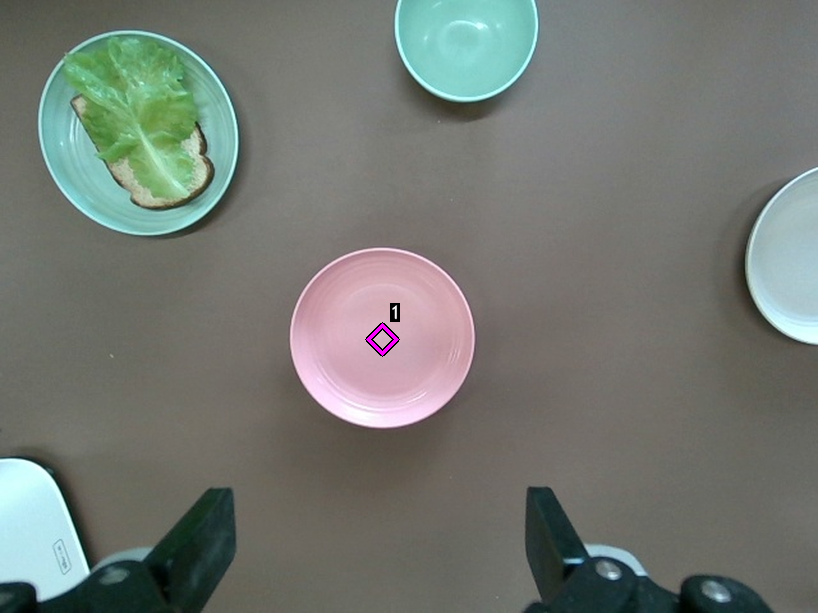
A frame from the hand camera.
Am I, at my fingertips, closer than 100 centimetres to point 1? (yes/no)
Yes

